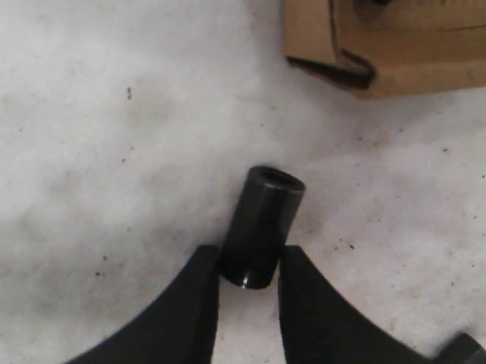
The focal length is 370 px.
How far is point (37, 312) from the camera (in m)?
0.113
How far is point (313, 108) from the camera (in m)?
0.117
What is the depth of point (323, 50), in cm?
8.0
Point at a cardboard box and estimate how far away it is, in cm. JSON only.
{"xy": [380, 54], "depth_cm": 8.5}
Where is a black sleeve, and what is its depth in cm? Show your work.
Location: (262, 226)
Edge pixels: (238, 285), (280, 171)
Size in the image = sqrt((280 - 238)^2 + (285 - 171)^2) = 121 px
Physical size ≈ 3.7 cm
Depth = focal length * physical size / size in the image = 370 * 3.7 / 121 = 11.3 cm
